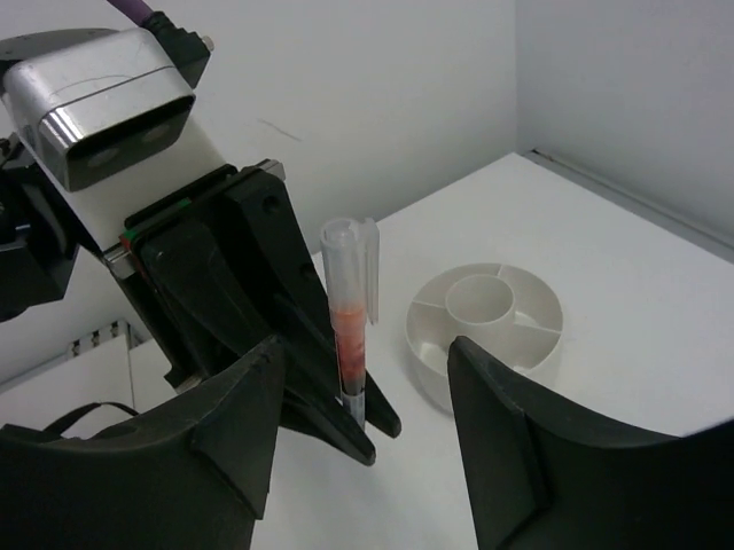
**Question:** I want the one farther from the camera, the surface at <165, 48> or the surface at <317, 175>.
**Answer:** surface at <317, 175>

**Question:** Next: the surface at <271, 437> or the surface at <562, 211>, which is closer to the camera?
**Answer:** surface at <271, 437>

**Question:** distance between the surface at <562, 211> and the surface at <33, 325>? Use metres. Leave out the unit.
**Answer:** 0.796

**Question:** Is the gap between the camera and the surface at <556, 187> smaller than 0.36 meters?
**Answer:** no

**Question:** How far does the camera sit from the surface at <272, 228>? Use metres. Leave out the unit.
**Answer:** 0.179

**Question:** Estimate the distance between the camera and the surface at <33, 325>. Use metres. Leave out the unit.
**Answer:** 0.665

